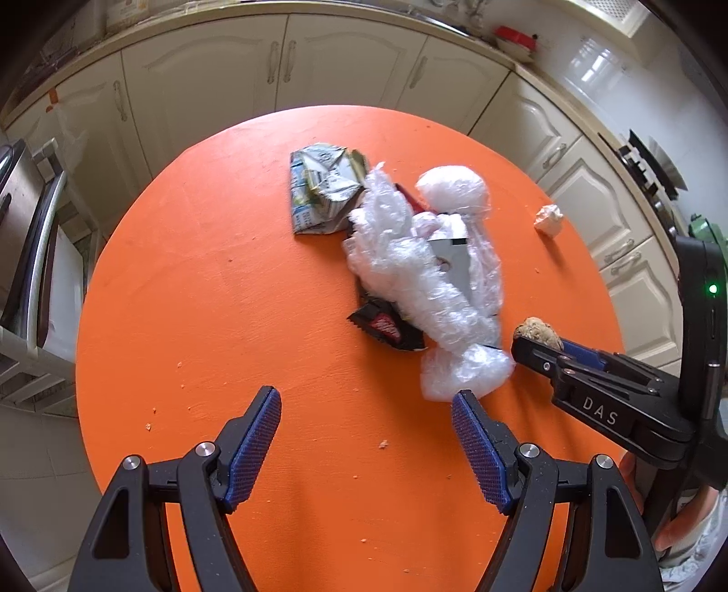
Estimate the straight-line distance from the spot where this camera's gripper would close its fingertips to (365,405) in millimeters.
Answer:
32

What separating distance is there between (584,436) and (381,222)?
26.3cm

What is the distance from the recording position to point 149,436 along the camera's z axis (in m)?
0.118

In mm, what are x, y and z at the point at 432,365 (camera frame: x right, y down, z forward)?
(40, 28, 162)

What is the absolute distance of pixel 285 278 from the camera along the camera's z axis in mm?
174

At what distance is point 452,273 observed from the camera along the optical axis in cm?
15.2

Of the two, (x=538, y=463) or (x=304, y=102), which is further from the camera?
(x=304, y=102)

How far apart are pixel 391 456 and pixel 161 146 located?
1028 mm

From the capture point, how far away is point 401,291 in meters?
0.143

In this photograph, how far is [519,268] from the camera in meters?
0.237

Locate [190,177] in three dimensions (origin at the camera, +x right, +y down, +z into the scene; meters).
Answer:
(-0.149, -0.119, 0.184)

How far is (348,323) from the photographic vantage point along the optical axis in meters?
0.174

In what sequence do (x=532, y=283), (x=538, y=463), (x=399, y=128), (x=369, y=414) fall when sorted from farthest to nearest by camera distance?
1. (x=399, y=128)
2. (x=532, y=283)
3. (x=369, y=414)
4. (x=538, y=463)

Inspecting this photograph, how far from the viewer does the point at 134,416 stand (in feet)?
0.390

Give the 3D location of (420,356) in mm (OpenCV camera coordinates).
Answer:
(36, 25, 177)

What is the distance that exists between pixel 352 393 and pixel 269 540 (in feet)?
0.342

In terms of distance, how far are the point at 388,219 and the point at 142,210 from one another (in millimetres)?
199

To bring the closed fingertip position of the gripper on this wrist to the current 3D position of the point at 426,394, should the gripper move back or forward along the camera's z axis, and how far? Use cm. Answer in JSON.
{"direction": "forward", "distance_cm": 3.2}

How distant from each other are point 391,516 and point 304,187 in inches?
8.88

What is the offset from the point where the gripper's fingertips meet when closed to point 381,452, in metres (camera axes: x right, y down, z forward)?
(0.010, 0.043, 0.019)

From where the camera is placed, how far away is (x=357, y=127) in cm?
25.7

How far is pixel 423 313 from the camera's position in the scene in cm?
14.4

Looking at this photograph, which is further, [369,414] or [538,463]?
[369,414]

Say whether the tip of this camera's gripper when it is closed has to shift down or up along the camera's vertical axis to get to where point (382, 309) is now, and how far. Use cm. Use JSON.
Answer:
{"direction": "up", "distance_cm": 3.9}

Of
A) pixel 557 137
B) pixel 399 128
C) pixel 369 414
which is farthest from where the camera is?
pixel 557 137

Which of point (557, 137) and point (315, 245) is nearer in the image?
point (315, 245)

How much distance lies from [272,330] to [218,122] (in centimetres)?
88.8
